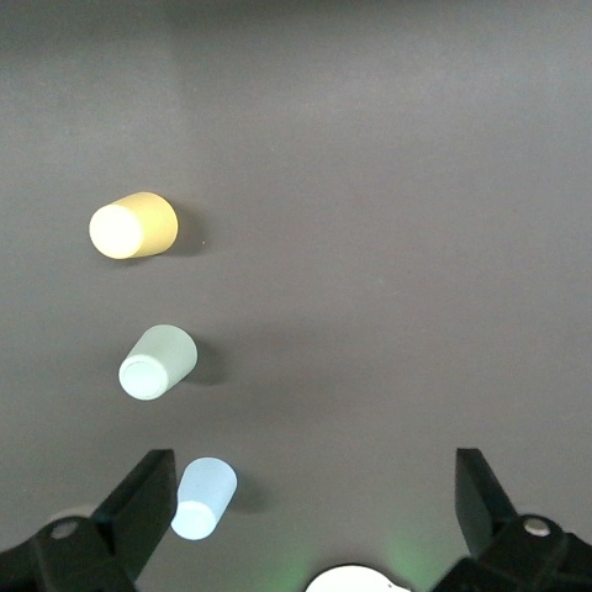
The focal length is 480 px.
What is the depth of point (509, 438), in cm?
65.6
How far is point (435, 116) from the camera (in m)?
0.547
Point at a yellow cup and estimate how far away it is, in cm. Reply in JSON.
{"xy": [138, 225], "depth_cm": 49.7}
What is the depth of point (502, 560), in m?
0.095
